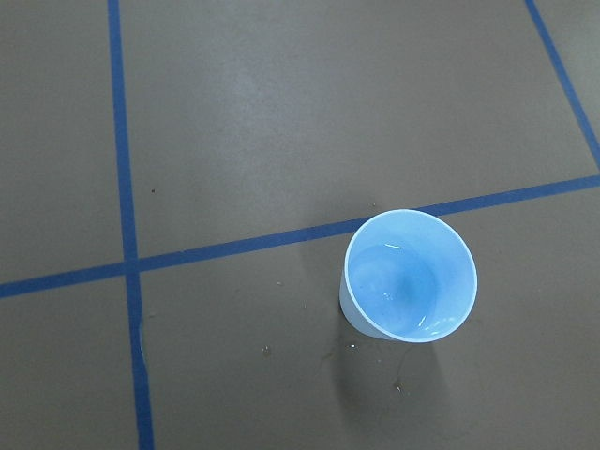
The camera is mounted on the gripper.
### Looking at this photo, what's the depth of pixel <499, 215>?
That's 36.1 cm.

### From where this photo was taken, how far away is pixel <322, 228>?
Depth: 33.9 cm.

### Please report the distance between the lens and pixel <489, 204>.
It's 36.4 cm away.

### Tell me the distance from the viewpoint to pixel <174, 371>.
Approximately 28.7 cm.

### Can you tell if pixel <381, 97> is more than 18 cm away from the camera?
Yes.

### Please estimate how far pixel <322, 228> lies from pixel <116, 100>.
That's roughly 20.7 cm.

